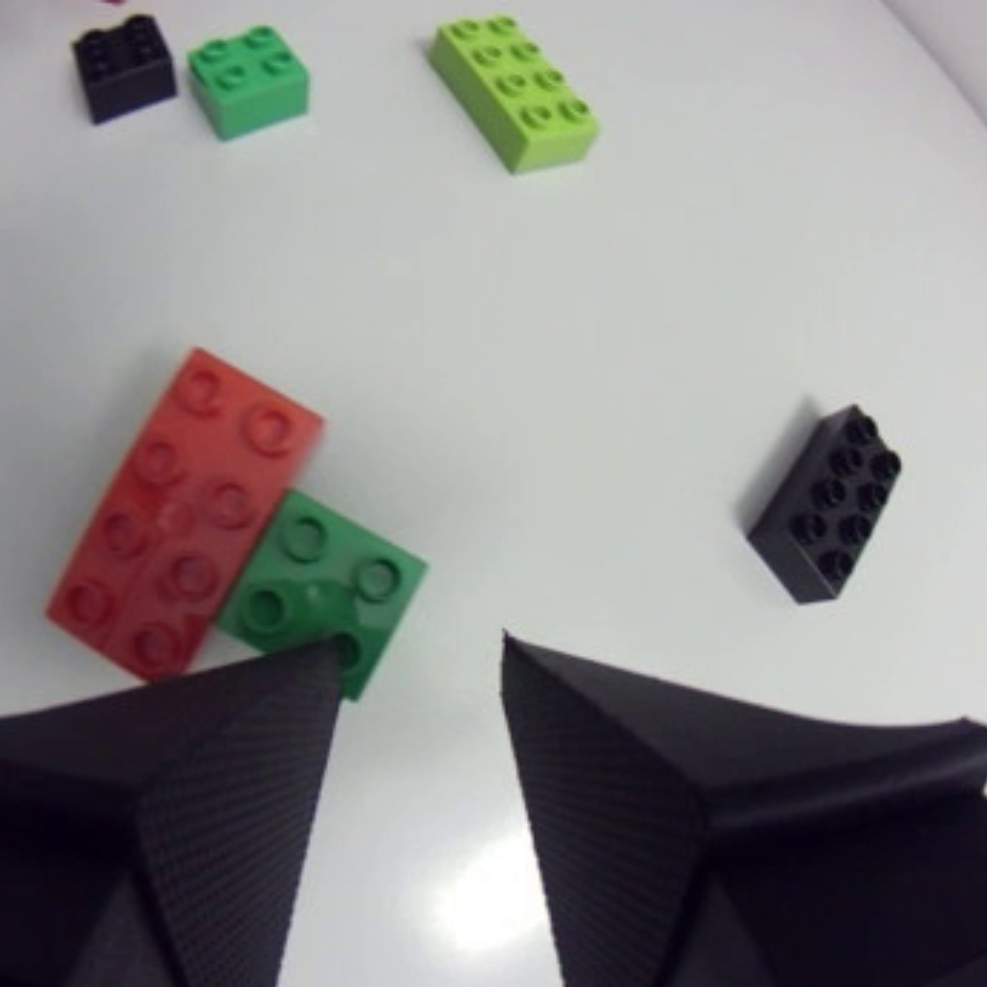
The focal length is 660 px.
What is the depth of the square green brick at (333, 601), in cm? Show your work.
Physical span: about 3.0 cm
Opposite edges: (252, 557), (391, 633)
Span in pixels = sqrt((391 - 252)^2 + (633 - 557)^2) = 158 px
Depth = focal length * physical span / span in pixels = 660 * 3.0 / 158 = 12.5 cm
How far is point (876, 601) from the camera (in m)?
0.196
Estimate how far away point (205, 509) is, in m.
0.118
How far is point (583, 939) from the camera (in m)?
0.064
